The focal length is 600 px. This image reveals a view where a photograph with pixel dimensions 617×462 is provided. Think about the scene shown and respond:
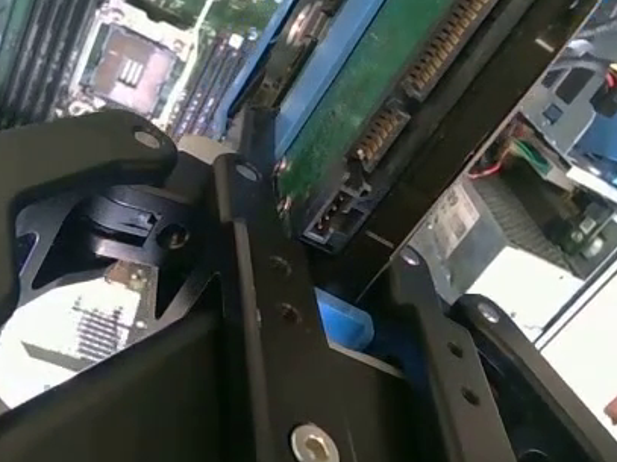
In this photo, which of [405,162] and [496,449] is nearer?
[496,449]

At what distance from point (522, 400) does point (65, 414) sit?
0.251 ft

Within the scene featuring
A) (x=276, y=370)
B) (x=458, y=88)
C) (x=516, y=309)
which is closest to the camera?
(x=276, y=370)

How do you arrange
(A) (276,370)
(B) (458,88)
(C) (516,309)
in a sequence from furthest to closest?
1. (C) (516,309)
2. (B) (458,88)
3. (A) (276,370)

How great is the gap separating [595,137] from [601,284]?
0.299 feet

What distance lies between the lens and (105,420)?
0.07 metres

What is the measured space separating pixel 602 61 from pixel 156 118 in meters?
0.31

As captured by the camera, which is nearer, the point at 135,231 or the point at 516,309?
the point at 135,231

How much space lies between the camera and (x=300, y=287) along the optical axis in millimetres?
91

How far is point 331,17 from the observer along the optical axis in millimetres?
144

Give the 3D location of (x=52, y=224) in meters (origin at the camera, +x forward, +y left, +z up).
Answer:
(0.091, 0.040, 0.001)

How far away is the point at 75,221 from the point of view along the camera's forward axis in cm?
9.4

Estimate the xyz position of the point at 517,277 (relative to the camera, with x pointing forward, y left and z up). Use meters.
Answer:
(0.380, -0.129, -0.028)

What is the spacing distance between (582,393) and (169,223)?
27.82 inches

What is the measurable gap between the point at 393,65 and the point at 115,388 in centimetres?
7.2

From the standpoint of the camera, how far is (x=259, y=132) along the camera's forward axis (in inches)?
5.61

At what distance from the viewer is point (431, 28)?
0.10m

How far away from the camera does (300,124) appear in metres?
0.13

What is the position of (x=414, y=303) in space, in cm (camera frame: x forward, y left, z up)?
(10.8, -1.9, -1.3)

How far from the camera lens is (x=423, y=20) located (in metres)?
0.10

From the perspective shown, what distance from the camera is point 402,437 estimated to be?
88 millimetres

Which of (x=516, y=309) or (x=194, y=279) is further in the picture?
(x=516, y=309)

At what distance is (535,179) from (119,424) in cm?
42.5
